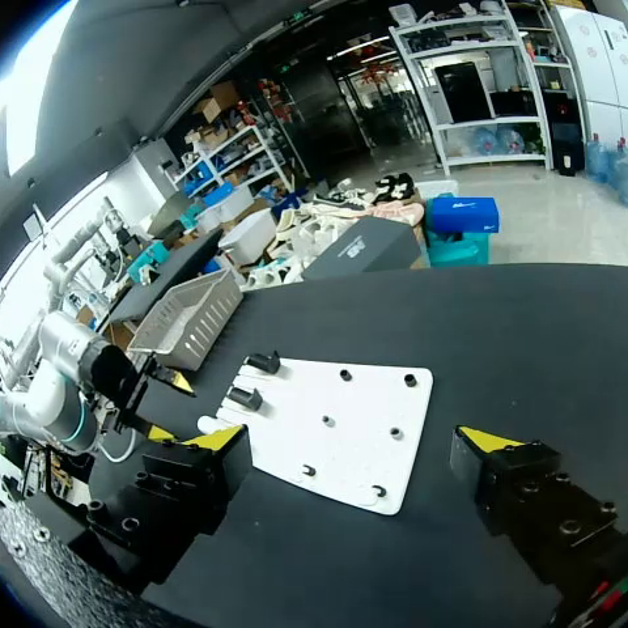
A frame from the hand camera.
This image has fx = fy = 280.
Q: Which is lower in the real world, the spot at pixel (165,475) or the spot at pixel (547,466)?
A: The spot at pixel (547,466)
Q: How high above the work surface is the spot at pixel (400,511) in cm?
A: 0.0 cm
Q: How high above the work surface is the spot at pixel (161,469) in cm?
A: 21.7 cm
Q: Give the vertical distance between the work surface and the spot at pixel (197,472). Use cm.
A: 21.3 cm
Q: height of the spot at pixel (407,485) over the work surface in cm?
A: 0.0 cm
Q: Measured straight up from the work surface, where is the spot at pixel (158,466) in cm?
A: 21.9 cm
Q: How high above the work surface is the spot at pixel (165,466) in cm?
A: 21.8 cm
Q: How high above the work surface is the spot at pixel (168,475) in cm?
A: 21.5 cm
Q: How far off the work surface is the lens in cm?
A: 26.4 cm
